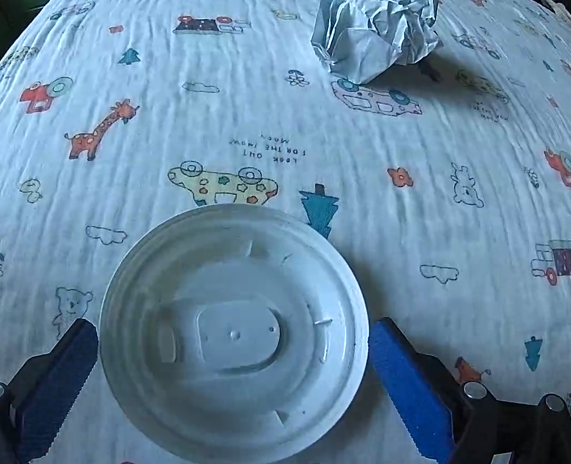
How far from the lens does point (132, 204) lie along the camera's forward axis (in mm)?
146

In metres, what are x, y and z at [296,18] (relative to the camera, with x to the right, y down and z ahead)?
(0.014, -0.159, 0.216)

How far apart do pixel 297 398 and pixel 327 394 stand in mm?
11

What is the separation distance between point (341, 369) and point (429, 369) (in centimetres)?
4.0

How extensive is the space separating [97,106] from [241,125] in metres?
0.090

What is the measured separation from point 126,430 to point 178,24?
0.842 feet

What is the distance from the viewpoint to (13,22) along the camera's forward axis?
442mm

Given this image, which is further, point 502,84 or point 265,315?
point 502,84

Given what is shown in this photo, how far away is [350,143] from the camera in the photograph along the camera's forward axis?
0.170 meters

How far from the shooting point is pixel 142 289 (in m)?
0.114

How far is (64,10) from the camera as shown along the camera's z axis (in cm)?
22.0

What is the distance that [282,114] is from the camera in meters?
0.174

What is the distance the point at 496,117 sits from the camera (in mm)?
195

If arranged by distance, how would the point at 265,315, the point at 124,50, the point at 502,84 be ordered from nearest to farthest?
1. the point at 265,315
2. the point at 124,50
3. the point at 502,84

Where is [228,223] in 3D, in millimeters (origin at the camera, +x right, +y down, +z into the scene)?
(-21, -3, 126)

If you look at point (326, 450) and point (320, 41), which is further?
point (320, 41)

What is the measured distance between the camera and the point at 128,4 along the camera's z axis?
0.220m

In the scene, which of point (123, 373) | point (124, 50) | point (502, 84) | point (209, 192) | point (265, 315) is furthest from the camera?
point (502, 84)

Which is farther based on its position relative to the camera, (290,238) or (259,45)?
(259,45)

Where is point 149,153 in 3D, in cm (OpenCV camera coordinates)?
(-6.8, -4.1, 15.8)

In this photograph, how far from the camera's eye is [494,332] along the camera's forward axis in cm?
13.7

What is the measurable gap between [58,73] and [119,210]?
13.8 centimetres

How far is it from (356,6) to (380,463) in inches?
8.59
